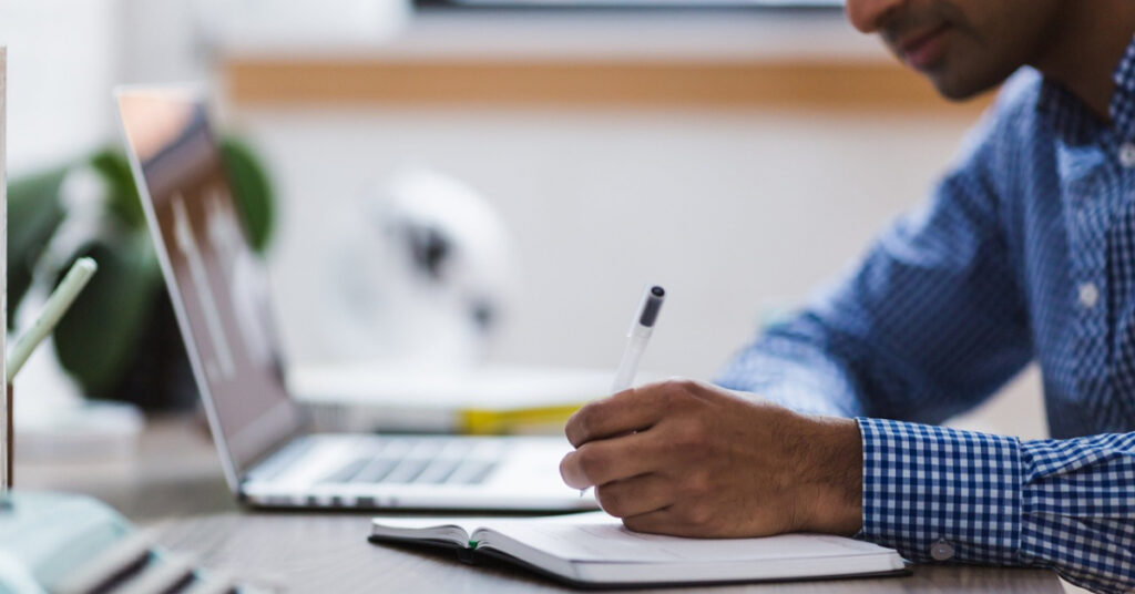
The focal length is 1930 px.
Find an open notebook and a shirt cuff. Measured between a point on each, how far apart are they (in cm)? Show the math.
Open notebook: at (643, 552), depth: about 95.5 cm
Shirt cuff: at (941, 492), depth: about 104.2 cm
Offset in the image plane: about 16.6 cm
Depth offset = 104.2 - 95.5 = 8.7 cm
Total distance = sqrt(offset in the image plane^2 + depth offset^2) = sqrt(16.6^2 + 8.7^2) = 18.7 cm
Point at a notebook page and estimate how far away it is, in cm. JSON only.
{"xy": [667, 550], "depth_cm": 96.8}
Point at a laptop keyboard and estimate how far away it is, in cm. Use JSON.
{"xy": [420, 462], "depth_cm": 126.8}
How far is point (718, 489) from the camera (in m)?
1.01
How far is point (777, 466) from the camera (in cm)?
102.8
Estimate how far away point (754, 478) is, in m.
1.02
